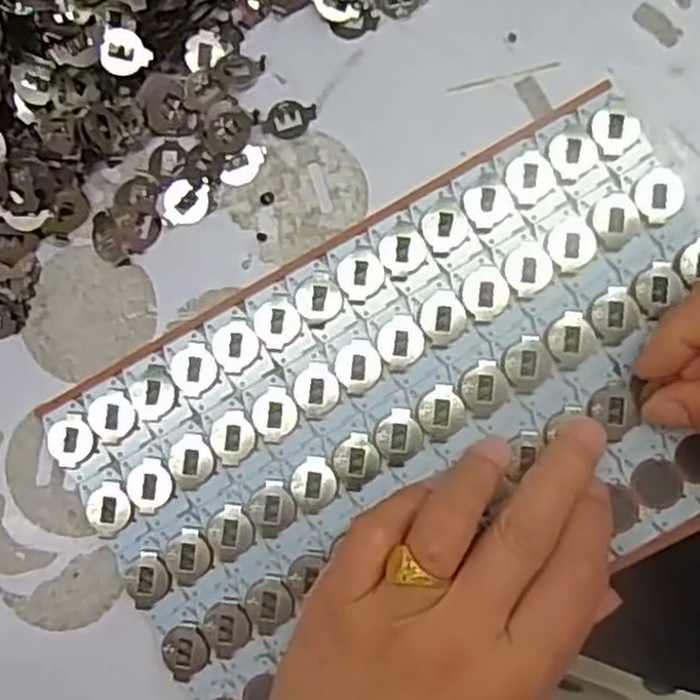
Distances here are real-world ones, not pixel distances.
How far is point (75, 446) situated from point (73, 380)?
2.7cm

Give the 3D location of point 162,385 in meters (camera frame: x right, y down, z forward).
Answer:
(-0.072, 0.014, 0.295)

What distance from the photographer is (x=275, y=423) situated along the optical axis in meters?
0.296

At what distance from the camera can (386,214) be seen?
30.6cm

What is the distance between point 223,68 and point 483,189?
0.113 metres

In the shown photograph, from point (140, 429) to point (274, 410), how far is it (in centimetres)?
5.2

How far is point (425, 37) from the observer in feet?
1.038

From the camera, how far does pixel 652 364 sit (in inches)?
11.07

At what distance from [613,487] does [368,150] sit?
0.156 meters

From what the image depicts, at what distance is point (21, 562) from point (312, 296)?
0.505 ft

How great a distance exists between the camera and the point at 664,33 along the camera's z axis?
316 mm

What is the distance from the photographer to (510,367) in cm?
29.8

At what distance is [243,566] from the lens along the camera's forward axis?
0.292 metres

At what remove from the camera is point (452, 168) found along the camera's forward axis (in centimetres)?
31.0

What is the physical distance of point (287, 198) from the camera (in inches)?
12.19

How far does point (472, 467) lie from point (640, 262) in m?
0.101

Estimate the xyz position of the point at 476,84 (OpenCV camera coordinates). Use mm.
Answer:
(48, -103, 315)

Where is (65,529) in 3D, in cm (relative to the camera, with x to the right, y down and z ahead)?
(-11.1, 7.0, 29.6)
